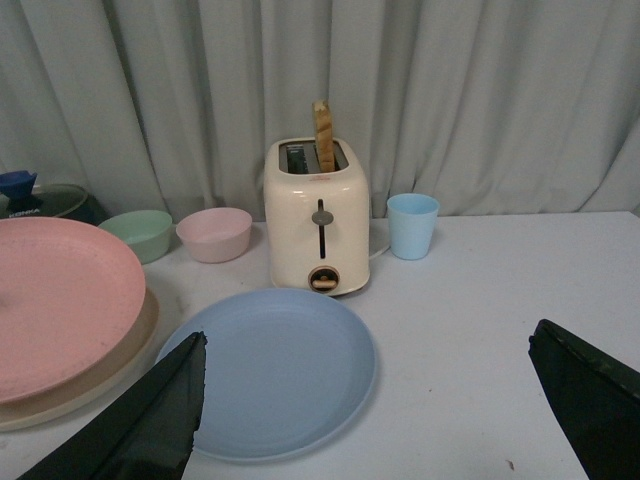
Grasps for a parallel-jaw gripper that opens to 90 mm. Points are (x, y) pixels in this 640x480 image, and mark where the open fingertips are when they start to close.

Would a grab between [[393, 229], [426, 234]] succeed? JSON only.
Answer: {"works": false, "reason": "finger_hits_object"}

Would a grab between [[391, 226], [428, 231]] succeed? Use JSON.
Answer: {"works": false, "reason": "too_narrow"}

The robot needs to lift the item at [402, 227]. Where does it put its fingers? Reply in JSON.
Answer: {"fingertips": [[380, 224], [439, 232]]}

